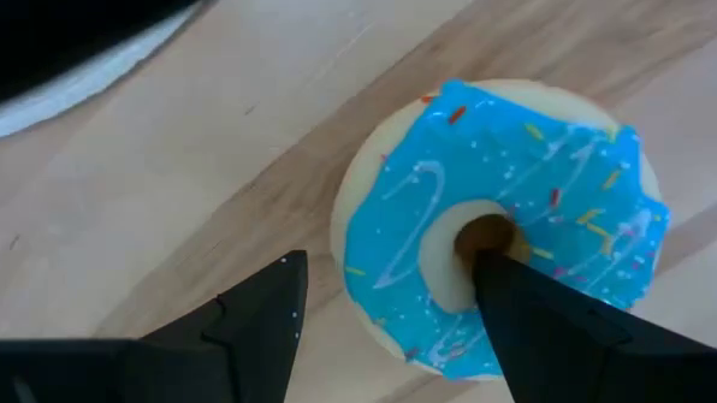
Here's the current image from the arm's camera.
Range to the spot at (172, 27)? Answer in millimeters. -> It's 105 mm away.
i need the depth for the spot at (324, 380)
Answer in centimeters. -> Around 14.6 cm.
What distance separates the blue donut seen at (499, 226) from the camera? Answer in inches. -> Estimated at 3.9 in.
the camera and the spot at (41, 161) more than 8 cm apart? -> yes
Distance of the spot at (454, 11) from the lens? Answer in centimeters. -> About 10.1 cm.
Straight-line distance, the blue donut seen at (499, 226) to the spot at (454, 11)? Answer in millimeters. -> My estimate is 57 mm.
